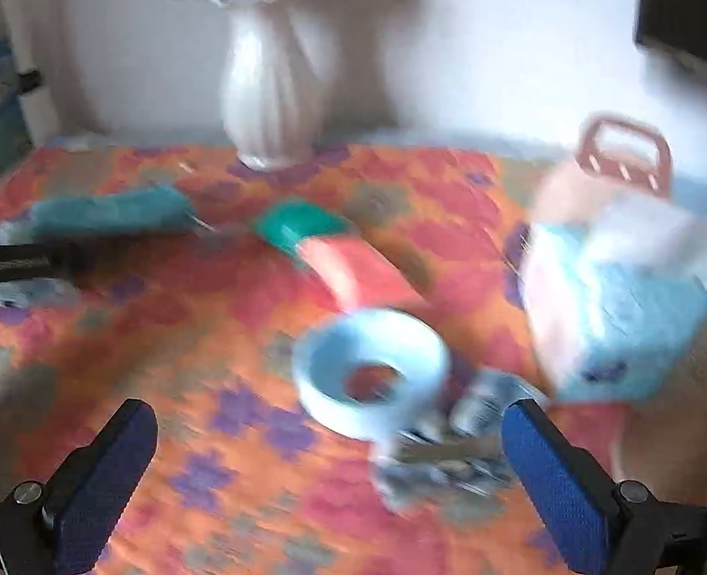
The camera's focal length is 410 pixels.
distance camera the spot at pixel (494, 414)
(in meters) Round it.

approximately 0.18 m

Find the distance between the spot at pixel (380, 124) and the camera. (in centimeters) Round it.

approximately 47 cm

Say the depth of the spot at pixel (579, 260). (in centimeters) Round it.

approximately 18 cm

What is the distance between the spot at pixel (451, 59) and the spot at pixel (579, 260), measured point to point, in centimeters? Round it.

approximately 33 cm

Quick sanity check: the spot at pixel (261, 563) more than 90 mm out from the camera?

yes

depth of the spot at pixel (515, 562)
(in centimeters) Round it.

approximately 13 cm

